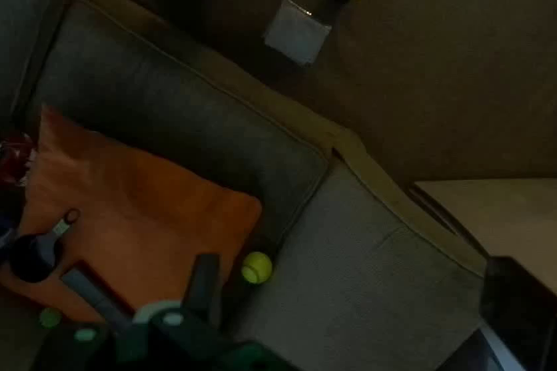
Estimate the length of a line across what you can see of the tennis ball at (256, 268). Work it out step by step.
True size ~ 6.6 cm
Opposite edges: (256, 251), (256, 284)
Apparent size = 284 - 251 = 33 px
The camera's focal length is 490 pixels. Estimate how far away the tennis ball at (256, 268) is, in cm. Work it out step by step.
Depth = focal length * true size / apparent size = 490 * 6.6 / 33 = 98.0 cm
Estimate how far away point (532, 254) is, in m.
1.079
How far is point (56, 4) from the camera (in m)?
0.841
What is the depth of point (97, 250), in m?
0.832
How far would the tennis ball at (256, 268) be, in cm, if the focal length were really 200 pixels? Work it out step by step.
Depth = focal length * true size / apparent size = 200 * 6.6 / 33 = 40.0 cm
